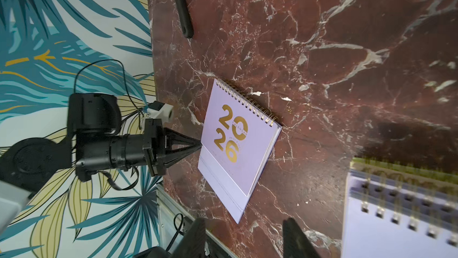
How far does the hand need to go straight ahead to be even with the lavender calendar seen at 241,129 in centimeters? Answer in JSON. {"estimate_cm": 20.4}
Measure the sideways offset of the lavender calendar seen at 241,129 from the jaws. Give it in centimeters. Answer in JSON. Use signs: + is left. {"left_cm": 0.6}
